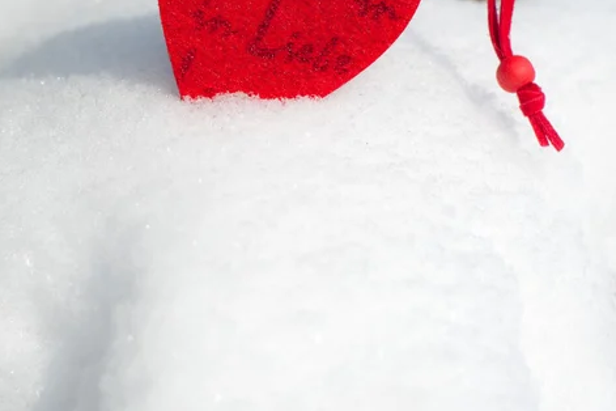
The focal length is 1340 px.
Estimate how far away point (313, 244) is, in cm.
27.5
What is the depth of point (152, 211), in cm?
28.1
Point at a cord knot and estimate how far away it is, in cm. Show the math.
Position in the image: (536, 114)
Endpoints: (523, 85), (556, 149)
Span in pixels = √((556 − 523)² + (149 − 85)²) = 72 px
Real span ≈ 1.7 cm
Depth = focal length × real span ÷ span in pixels = 1340 × 1.7 ÷ 72 = 31.6 cm
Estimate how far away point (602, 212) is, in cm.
33.3
